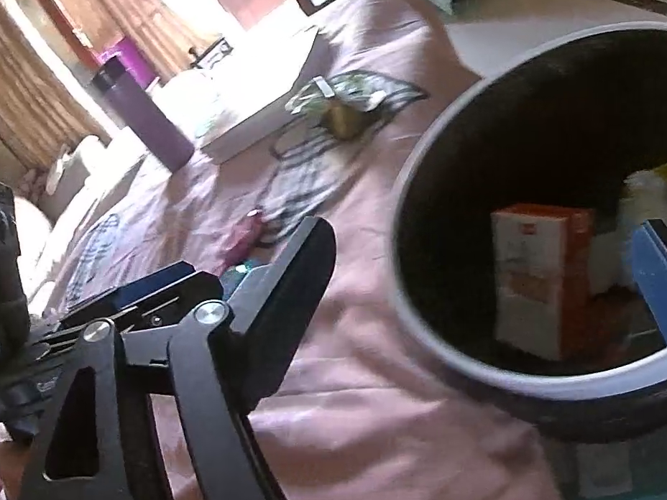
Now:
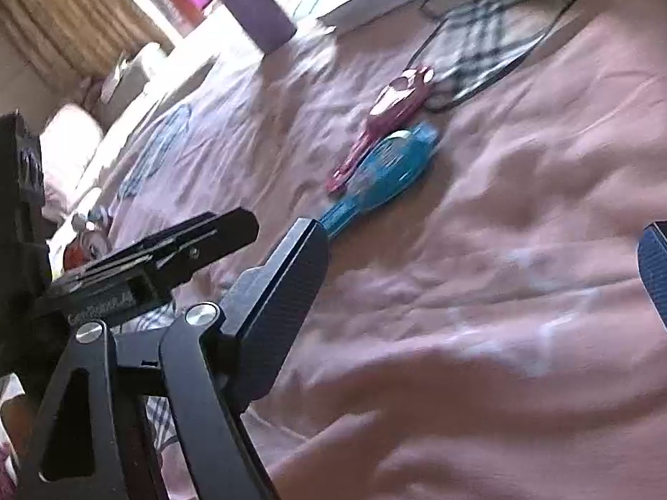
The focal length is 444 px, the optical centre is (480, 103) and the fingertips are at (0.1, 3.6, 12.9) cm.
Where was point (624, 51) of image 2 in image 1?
[374, 207]
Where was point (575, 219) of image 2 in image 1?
[327, 341]
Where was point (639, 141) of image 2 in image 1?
[361, 289]
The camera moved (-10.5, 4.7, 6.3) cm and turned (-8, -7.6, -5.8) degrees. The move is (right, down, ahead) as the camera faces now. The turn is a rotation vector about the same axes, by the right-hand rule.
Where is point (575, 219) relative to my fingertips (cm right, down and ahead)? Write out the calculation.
Match in image 1: (327, 341)
Lens distortion: too large to triangulate
Depth ≈ 16.9 cm
Right of the camera ≈ 3.8 cm
Down from the camera ≈ 4.6 cm
Offset = (right, down, depth) - fingertips = (3.8, 4.6, 16.9) - (0.1, 3.6, 12.9) = (3.7, 1.0, 4.0) cm
Between the fingers? no
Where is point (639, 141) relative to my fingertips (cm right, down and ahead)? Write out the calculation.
Match in image 1: (361, 289)
Lens distortion: too large to triangulate
Depth ≈ 17.1 cm
Right of the camera ≈ 6.4 cm
Down from the camera ≈ 1.5 cm
Offset = (right, down, depth) - fingertips = (6.4, 1.5, 17.1) - (0.1, 3.6, 12.9) = (6.3, -2.1, 4.2) cm
Between the fingers? no
